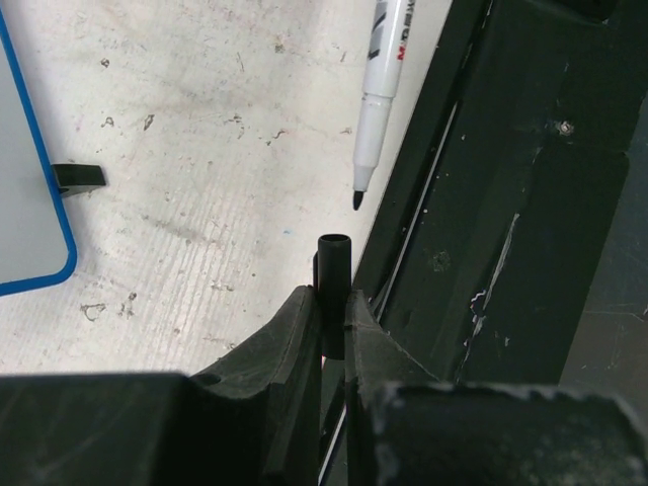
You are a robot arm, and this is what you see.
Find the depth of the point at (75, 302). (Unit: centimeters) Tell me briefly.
The distance between the lens and the point at (75, 302) is 27.4 cm.

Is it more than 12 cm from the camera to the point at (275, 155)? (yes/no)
yes

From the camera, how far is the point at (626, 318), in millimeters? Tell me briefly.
The camera sees the point at (626, 318) at a depth of 300 mm.

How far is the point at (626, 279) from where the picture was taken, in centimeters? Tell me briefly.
Along the camera's viewing axis, the point at (626, 279) is 30.1 cm out.

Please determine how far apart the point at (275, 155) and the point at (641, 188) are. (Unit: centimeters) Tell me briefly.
The distance from the point at (275, 155) to the point at (641, 188) is 26.2 cm.

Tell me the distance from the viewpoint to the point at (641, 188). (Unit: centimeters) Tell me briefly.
In camera coordinates, the point at (641, 188) has a depth of 30.4 cm.

